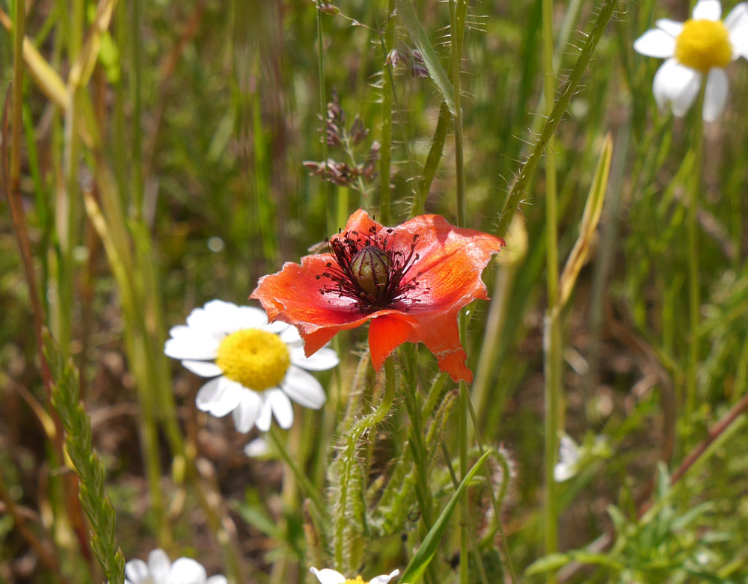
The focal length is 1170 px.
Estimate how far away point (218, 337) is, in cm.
24.5
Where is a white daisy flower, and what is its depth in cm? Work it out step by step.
Position in the image: (247, 364)
Edges: (173, 328), (324, 401)
Apparent size = √((324 − 173)² + (401 − 328)²) = 168 px
Actual size ≈ 3.5 cm
Depth = focal length × actual size / apparent size = 1170 × 3.5 / 168 = 24.4 cm
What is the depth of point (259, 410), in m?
0.237
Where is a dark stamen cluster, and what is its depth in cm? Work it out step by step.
Position in the image: (370, 270)
Edges: (328, 262), (417, 279)
Apparent size = √((417 − 328)² + (279 − 262)²) = 91 px
Actual size ≈ 1.6 cm
Depth = focal length × actual size / apparent size = 1170 × 1.6 / 91 = 20.6 cm
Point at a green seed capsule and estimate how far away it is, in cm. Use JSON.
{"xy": [371, 270], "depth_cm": 20.3}
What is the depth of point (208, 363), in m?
0.243
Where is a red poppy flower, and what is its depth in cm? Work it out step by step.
Position in the image: (384, 288)
Edges: (250, 297), (479, 279)
Apparent size = √((479 − 250)² + (297 − 279)²) = 230 px
Actual size ≈ 4.0 cm
Depth = focal length × actual size / apparent size = 1170 × 4.0 / 230 = 20.3 cm
